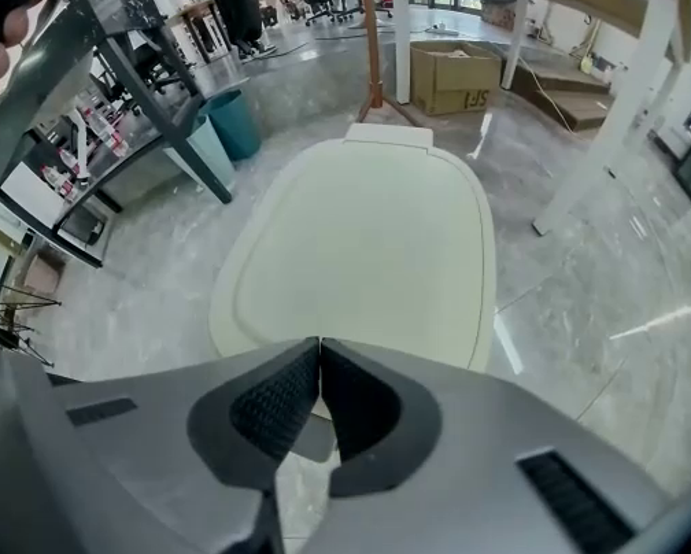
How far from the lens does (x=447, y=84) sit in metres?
0.635

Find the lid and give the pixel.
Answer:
(364,248)

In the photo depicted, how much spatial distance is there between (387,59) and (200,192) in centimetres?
120.5

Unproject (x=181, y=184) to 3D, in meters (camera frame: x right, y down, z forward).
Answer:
(-0.896, -0.482, 0.847)

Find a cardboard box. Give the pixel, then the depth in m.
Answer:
(454, 78), 0.614 m

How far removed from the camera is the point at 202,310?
0.581 m

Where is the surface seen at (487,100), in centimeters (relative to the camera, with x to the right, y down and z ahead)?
(79.8, -88.5, 75.4)

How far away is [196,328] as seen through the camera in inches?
22.13

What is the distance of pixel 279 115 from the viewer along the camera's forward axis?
0.847 meters

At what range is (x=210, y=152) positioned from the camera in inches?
24.12

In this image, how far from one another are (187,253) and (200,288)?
19.6cm

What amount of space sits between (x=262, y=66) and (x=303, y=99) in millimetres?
333

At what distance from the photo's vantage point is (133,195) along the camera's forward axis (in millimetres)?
862

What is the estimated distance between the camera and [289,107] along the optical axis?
0.827m

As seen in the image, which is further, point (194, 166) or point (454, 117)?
point (454, 117)

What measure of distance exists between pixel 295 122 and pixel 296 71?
0.275m

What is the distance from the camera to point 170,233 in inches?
28.51

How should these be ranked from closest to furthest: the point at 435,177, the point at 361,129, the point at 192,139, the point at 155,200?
1. the point at 435,177
2. the point at 361,129
3. the point at 192,139
4. the point at 155,200

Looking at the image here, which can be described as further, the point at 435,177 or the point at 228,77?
the point at 228,77
